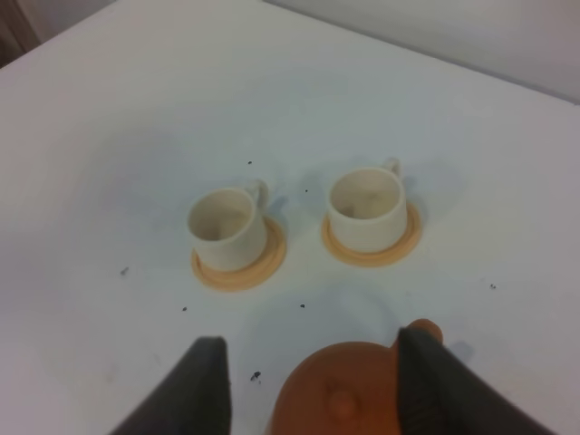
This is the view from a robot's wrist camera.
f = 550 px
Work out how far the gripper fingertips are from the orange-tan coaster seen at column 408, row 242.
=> Approx. 11.2 inches.
